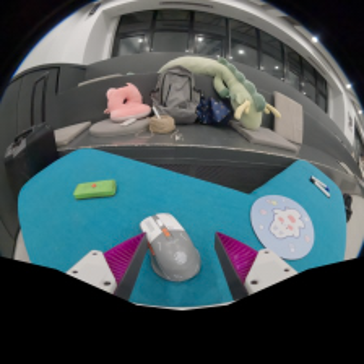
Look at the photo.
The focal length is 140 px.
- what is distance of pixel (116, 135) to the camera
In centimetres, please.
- about 67.6cm
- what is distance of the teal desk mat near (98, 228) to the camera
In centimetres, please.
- about 22.3cm
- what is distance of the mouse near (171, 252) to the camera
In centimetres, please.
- about 13.9cm
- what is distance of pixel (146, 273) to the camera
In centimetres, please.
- about 17.0cm
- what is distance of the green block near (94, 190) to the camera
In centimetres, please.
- about 27.9cm
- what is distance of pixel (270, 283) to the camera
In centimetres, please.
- about 5.4cm
